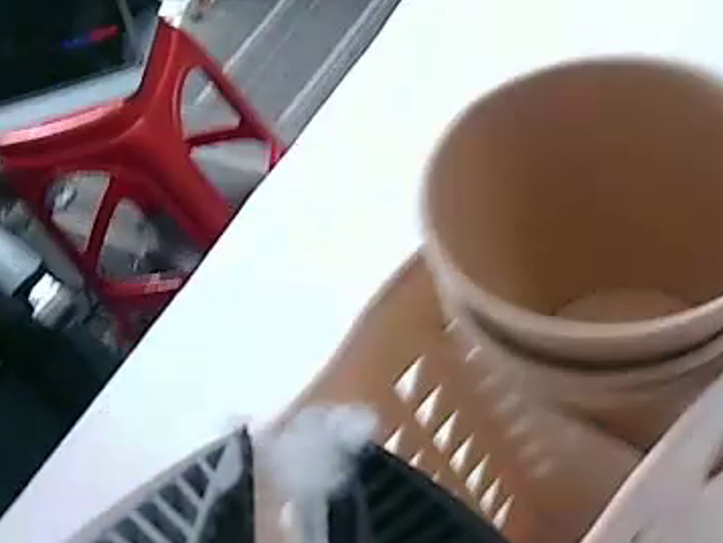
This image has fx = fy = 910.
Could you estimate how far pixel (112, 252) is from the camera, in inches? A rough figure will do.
~61 in

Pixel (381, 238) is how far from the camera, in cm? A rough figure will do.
~45 cm

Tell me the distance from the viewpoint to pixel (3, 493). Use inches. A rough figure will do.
~26 in

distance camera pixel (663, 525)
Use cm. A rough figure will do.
~20 cm

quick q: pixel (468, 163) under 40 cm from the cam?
Yes

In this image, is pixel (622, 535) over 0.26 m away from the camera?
No

